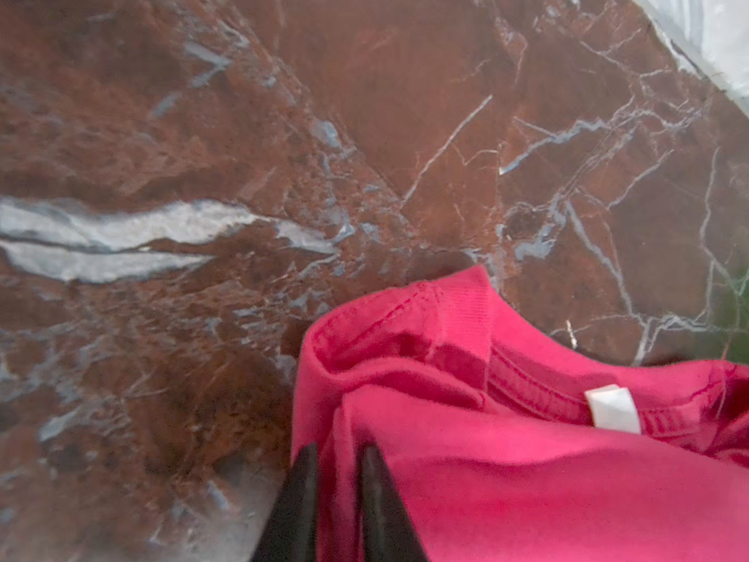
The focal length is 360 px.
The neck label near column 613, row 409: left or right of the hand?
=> right
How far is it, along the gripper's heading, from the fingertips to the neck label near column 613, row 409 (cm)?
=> 4.1 cm
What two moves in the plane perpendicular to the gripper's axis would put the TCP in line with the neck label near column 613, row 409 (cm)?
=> 11.1 cm right, 2.6 cm down
